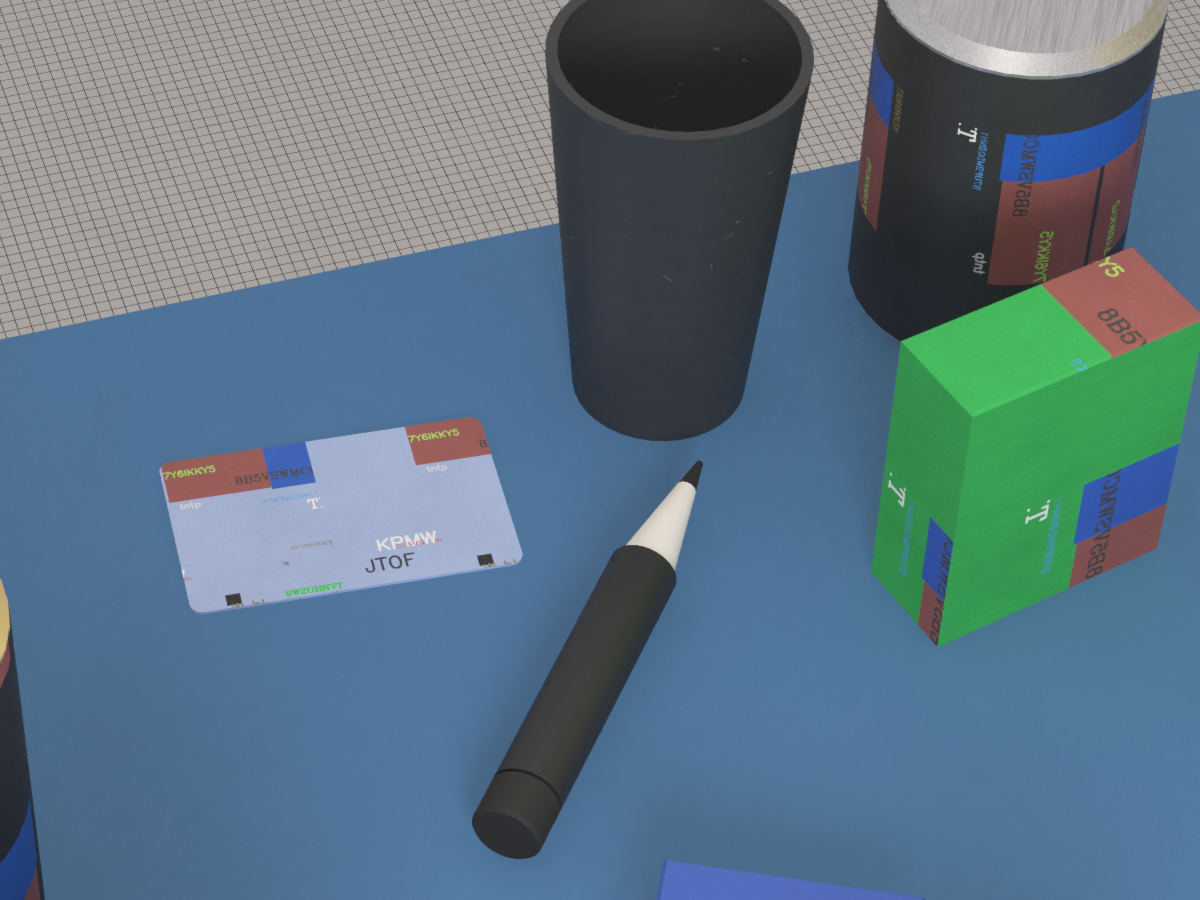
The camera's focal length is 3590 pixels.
i need the depth for the spot at [1122, 225]
0.959 m.
What's the distance to the can near [996, 149] from the camera position?
0.915 m.
depth from camera for the cup near [670, 197]
0.880 m.
If you measured straight from the can near [996, 149] to the card near [338, 515] with a ruler, what would you get?
0.193 m.
distance from camera to the card near [338, 515]?
0.928 m.
